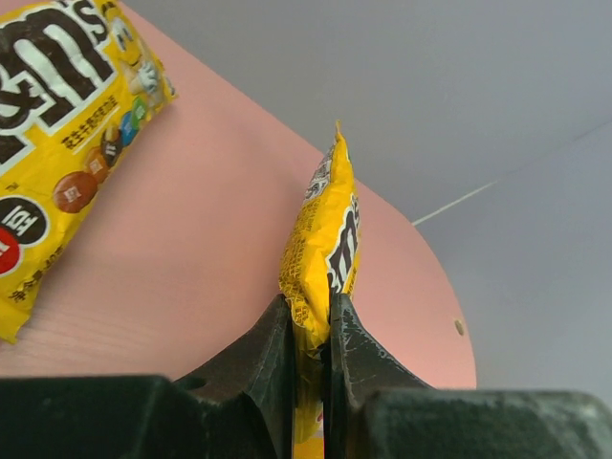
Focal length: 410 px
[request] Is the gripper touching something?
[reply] Yes, the gripper's fingers are holding something yellow.
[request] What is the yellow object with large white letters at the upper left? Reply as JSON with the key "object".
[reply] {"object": "candy packet"}
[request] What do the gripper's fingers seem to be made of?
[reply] Black rubber or plastic
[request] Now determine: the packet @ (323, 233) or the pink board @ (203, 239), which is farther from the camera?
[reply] the pink board
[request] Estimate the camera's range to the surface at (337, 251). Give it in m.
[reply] ~0.137 metres
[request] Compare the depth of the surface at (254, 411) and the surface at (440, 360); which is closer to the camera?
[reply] the surface at (254, 411)
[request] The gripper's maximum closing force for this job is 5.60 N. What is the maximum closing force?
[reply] The maximum closing force is 5.60 N.
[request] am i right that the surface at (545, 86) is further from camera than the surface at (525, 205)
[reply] no
